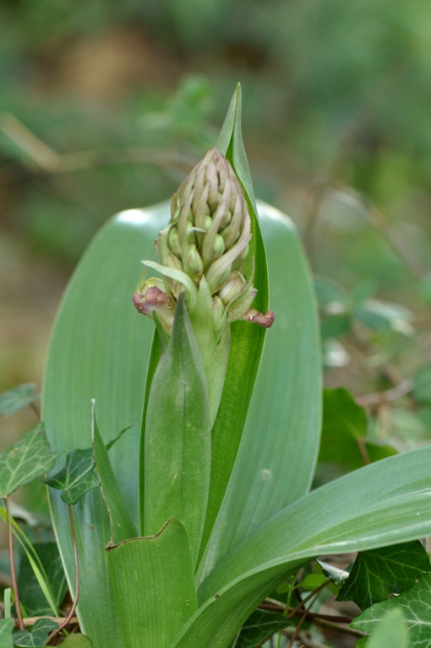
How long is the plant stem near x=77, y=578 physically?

Somewhere around 1.9 inches.

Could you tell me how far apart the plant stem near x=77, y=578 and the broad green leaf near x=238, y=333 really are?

I get 4.1 inches.

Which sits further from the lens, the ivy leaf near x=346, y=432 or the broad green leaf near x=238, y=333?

The ivy leaf is further away.

